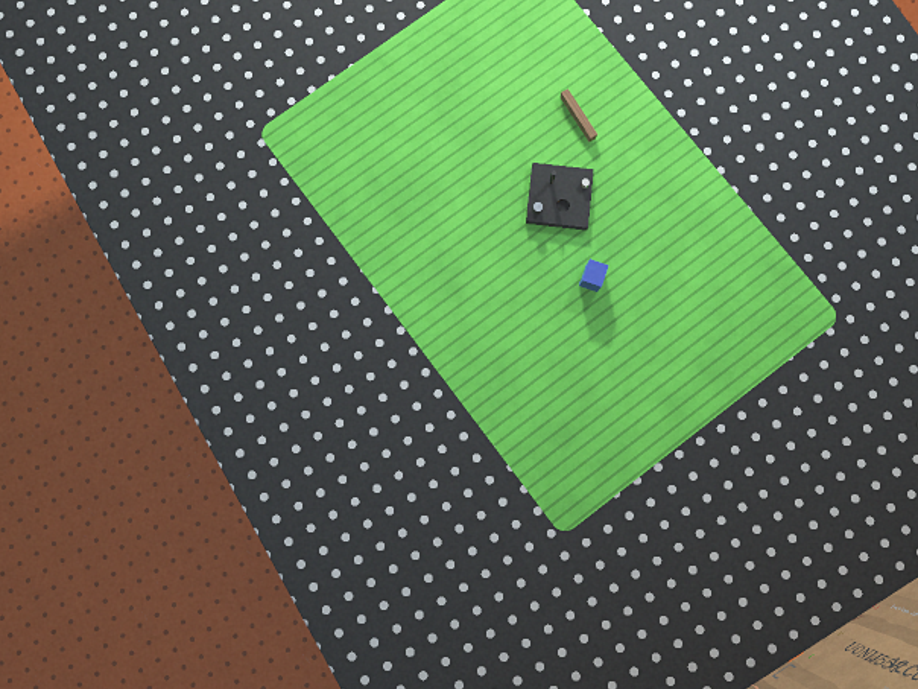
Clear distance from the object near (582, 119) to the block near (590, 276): 6.5 inches
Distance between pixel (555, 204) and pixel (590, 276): 4.2 inches
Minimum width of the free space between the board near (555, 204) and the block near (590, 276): 1.8 inches
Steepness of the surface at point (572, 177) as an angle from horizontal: 1°
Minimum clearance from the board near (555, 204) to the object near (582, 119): 1.6 inches
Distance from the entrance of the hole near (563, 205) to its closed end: 0.2 inches
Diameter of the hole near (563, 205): 0.7 inches
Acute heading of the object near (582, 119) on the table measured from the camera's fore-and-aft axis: 32°
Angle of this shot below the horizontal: 81°
